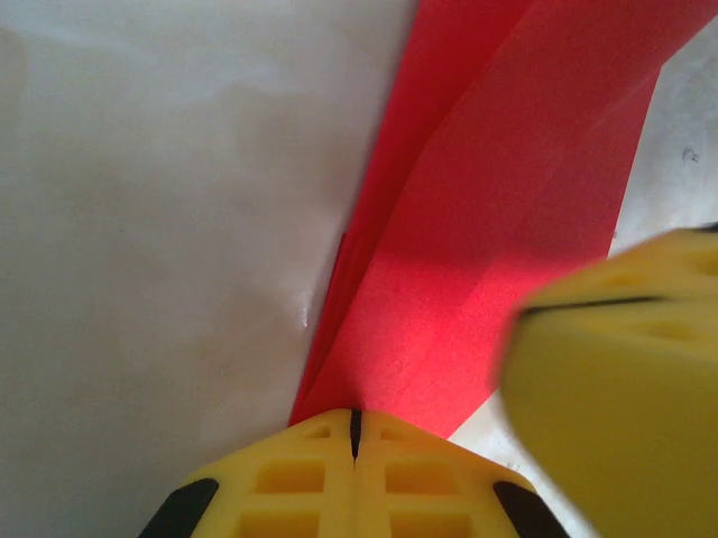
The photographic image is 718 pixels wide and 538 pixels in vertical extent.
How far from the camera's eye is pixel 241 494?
2.38 inches

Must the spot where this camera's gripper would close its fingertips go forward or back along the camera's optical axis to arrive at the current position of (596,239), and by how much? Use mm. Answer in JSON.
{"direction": "forward", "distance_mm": 37}

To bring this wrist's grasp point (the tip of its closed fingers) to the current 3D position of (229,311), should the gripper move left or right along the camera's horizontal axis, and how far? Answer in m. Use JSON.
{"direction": "left", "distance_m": 0.021}

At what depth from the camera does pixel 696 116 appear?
0.485ft

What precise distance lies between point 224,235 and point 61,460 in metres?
0.040

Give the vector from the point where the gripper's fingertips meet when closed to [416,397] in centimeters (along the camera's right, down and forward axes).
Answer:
(1.4, -0.6, 0.8)

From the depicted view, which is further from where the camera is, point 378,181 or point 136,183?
point 378,181

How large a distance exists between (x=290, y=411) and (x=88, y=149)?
5.6 cm

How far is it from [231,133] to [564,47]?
0.258 ft

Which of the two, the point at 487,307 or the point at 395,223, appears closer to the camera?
the point at 395,223

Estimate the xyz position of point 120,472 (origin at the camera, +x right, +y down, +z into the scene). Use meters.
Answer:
(-0.037, 0.032, 0.069)

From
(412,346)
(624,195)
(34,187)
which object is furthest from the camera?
(624,195)

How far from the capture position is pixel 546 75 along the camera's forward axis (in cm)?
9.6

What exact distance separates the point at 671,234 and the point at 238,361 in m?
0.072

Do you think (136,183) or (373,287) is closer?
(136,183)

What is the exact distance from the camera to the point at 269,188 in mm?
71

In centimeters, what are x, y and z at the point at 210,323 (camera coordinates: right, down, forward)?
(-2.3, 0.8, 7.1)

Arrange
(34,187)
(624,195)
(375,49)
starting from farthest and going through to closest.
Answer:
1. (624,195)
2. (375,49)
3. (34,187)

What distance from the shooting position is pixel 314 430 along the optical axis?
81 mm

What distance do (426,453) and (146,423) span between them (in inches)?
1.78

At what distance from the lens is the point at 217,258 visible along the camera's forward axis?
0.069 m

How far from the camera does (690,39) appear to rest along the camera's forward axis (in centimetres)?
13.0

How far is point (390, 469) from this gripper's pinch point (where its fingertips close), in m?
0.024

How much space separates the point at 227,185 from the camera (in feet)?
0.219

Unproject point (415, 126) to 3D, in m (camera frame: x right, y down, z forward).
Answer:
(0.012, -0.027, 0.081)

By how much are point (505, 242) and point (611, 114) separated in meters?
0.050

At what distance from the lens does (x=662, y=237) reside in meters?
0.066
